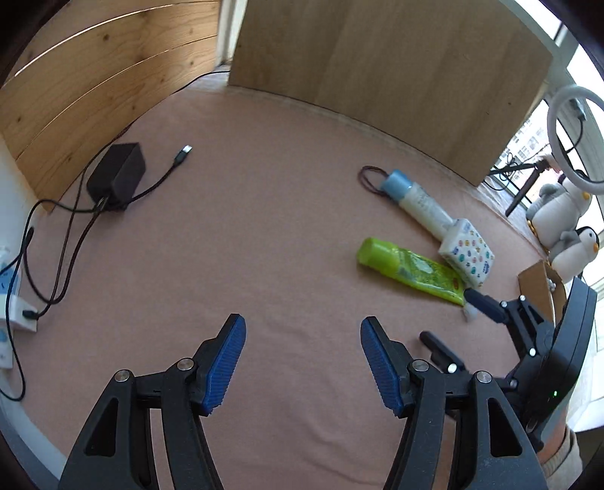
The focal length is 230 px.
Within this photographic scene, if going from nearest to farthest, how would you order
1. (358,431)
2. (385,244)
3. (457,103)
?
(358,431) → (385,244) → (457,103)

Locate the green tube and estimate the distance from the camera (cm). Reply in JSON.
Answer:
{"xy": [412, 270], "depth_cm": 20.5}

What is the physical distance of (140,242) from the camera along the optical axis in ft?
0.55

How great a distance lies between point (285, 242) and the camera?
7.97 inches

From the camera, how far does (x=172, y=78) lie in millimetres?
262

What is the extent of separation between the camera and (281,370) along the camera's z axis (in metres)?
0.15

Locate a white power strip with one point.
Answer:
(14, 302)

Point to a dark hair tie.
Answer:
[372,179]

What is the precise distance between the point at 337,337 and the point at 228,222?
0.14 metres

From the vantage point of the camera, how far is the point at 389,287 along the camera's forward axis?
0.21m

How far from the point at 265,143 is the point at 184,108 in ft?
0.53

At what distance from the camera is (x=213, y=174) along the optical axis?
220mm

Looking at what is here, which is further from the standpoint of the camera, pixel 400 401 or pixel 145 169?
pixel 145 169

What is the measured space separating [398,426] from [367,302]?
118 millimetres

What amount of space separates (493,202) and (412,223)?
32.4 cm

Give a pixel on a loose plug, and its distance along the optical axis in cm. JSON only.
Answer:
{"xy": [184, 153], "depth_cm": 21.5}

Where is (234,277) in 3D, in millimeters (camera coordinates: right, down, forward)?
(-54, 17, 177)

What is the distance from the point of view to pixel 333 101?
0.33 meters

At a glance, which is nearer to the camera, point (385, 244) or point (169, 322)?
point (169, 322)

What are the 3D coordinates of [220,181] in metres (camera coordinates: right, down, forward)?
(-0.083, -0.076, 0.217)

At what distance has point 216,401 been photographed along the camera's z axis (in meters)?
0.07

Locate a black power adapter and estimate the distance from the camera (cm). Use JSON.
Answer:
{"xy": [117, 175], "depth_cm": 14.9}
